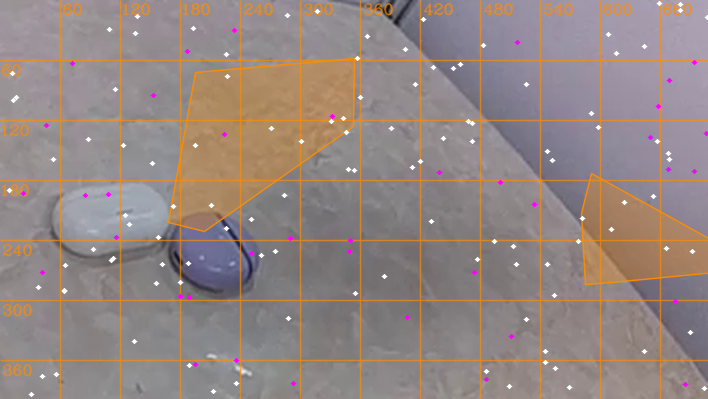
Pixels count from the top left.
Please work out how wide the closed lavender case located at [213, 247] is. About 5.1 cm, judging by the image.
